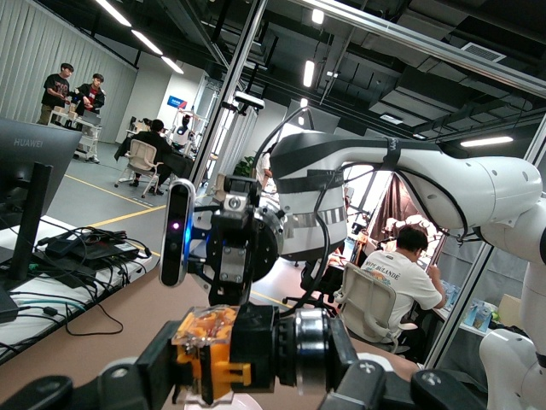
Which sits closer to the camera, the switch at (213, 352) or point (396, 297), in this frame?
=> switch at (213, 352)
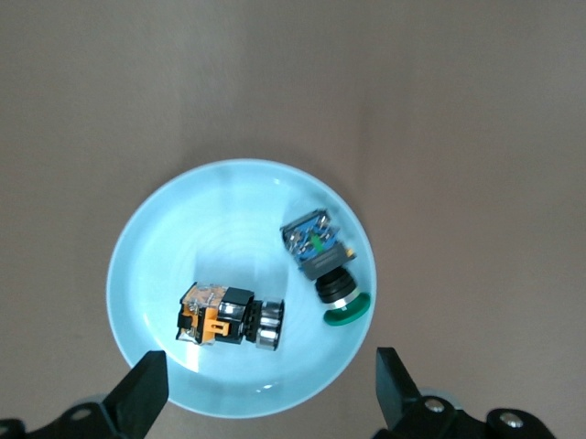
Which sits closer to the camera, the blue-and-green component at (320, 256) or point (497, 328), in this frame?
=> blue-and-green component at (320, 256)
